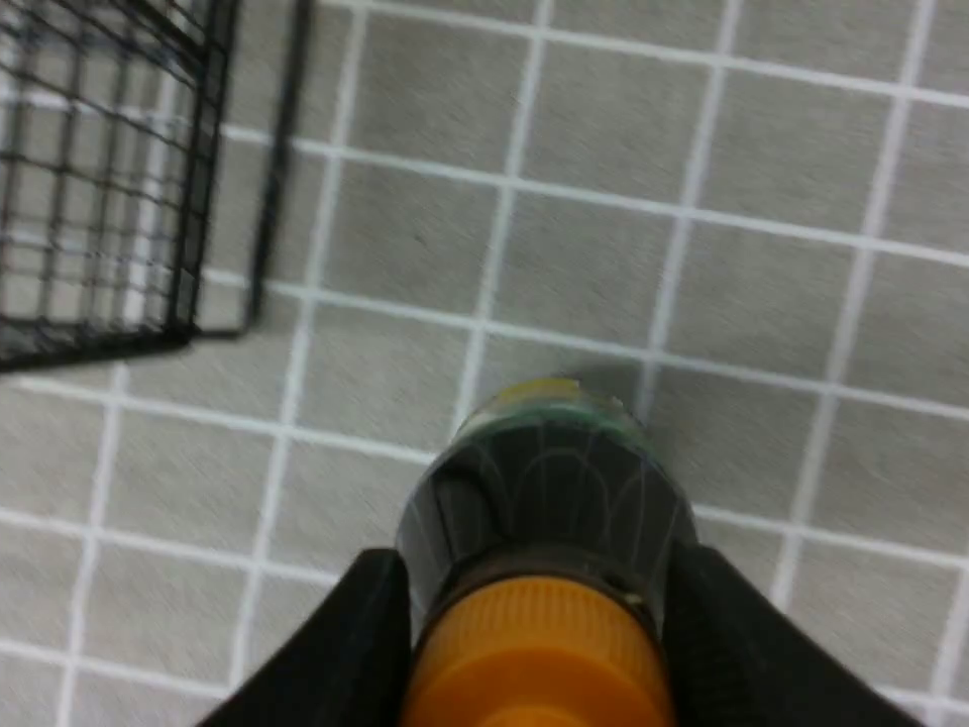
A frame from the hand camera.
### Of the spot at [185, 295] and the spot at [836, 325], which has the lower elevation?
spot at [836, 325]

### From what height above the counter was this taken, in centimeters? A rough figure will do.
26

